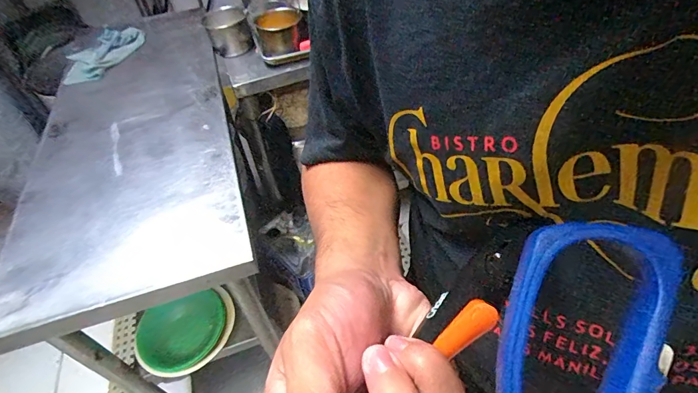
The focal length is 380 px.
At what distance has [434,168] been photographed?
25.4cm

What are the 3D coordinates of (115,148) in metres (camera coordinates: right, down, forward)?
(-0.457, -0.094, 0.736)

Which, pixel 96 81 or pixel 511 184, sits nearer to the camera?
pixel 511 184

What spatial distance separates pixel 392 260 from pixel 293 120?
102.3 centimetres

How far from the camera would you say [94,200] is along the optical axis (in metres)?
0.647

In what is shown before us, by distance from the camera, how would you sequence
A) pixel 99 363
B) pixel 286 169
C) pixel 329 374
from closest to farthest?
pixel 329 374, pixel 99 363, pixel 286 169

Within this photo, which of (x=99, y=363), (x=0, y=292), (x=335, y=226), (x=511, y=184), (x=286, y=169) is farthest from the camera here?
(x=286, y=169)

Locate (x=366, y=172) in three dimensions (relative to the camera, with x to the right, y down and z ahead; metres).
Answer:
(0.016, -0.021, 0.343)

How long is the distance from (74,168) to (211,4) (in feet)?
4.795

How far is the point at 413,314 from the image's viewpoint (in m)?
0.201

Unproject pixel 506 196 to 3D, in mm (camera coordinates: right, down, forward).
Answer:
(93, 0, 231)

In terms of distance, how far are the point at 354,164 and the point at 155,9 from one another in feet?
5.401

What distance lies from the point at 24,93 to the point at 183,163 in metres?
1.121

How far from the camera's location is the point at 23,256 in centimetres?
57.6

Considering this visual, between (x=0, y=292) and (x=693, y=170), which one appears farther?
(x=0, y=292)

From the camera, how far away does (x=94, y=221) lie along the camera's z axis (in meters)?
0.625

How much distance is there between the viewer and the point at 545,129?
192 millimetres

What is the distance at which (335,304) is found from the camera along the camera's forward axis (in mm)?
172

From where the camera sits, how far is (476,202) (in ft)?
0.809

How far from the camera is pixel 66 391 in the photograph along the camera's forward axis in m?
1.287

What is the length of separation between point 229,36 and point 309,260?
0.653 m

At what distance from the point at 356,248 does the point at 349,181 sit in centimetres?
9.8

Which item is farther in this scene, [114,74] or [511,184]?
[114,74]
